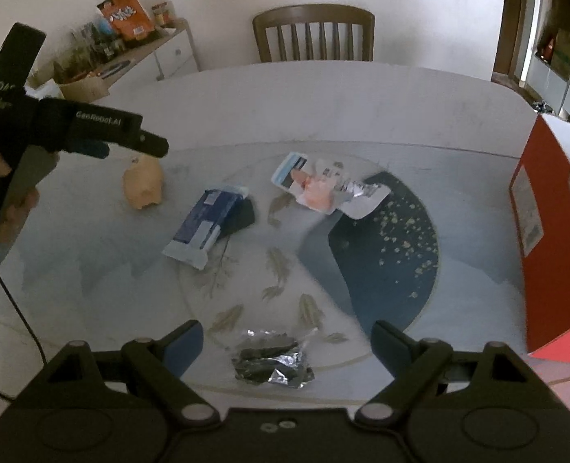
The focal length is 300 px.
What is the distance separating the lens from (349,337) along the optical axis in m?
0.214

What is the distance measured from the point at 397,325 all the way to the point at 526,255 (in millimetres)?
153

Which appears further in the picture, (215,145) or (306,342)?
(215,145)

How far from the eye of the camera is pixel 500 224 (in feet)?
0.851

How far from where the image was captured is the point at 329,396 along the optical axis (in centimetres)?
18.8

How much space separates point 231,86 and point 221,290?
1.351 feet

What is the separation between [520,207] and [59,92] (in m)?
0.987

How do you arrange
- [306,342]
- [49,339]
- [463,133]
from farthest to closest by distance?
[463,133]
[49,339]
[306,342]

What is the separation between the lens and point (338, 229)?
280 mm

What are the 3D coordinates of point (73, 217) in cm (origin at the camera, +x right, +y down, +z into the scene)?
(-29.8, -2.6, 35.4)

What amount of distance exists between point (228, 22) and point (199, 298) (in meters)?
1.200

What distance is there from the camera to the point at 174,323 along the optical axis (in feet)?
0.782

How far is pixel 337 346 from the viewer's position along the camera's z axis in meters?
0.211

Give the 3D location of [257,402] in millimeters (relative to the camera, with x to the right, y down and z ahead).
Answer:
(-20, 121, 190)

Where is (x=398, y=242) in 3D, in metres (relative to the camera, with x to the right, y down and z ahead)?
(0.103, 0.009, 0.262)

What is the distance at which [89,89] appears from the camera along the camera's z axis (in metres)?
0.630

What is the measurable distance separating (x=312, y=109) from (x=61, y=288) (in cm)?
41.0

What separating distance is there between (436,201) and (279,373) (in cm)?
23.0

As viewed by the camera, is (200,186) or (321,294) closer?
(321,294)

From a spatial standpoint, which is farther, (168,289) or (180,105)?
(180,105)

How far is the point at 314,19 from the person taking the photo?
3.079ft

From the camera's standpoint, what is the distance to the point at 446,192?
294mm

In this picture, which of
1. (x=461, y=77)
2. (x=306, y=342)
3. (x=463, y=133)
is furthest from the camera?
(x=461, y=77)
